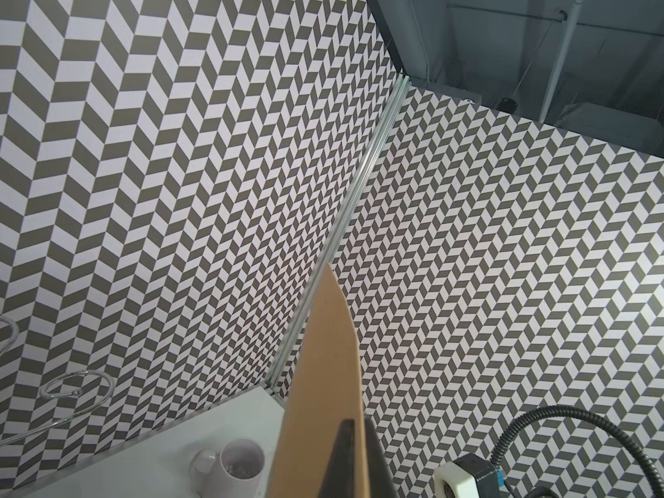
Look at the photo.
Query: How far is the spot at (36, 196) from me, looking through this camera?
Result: 33.0 centimeters
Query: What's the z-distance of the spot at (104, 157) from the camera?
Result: 36.1 centimeters
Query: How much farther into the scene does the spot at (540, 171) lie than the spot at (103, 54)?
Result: 29.1 centimeters
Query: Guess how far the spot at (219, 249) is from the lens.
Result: 55.0 centimeters
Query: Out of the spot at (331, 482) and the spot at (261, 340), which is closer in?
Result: the spot at (331, 482)
